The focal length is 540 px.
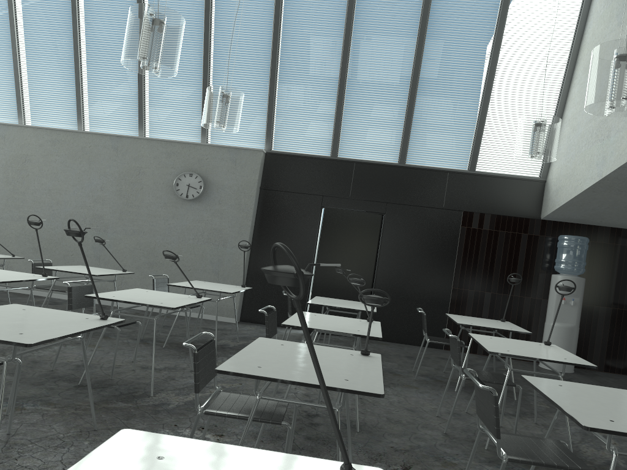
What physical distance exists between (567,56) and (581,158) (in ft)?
5.51

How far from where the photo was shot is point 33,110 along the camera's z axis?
846 cm

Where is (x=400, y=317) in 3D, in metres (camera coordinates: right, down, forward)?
(1.25, 1.18, 7.75)

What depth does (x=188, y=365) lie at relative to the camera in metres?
4.98

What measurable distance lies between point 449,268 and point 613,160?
2.78 m

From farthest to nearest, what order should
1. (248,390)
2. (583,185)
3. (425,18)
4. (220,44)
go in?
(220,44) > (425,18) > (583,185) > (248,390)

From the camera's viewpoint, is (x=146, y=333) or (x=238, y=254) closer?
(x=146, y=333)

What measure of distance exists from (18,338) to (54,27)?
282 inches

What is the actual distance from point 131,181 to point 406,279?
4280 mm

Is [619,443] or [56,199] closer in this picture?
[619,443]

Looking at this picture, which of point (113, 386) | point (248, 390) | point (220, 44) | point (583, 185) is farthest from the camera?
point (220, 44)

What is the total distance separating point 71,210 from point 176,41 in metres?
5.36

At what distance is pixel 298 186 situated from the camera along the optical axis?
7973 mm

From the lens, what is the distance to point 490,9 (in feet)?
23.4

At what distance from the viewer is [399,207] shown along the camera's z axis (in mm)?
7811

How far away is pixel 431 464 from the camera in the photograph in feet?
10.8

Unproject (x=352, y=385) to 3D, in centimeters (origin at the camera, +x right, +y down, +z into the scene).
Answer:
(16, 62, 226)

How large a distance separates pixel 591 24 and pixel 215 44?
4979mm

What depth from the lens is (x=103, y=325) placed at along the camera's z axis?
2.90m

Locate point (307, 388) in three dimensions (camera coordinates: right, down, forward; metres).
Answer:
(-0.06, 1.32, 4.68)

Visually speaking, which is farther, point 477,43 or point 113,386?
point 477,43

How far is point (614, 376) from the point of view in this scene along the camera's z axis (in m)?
7.18

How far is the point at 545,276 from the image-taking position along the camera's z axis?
24.7ft
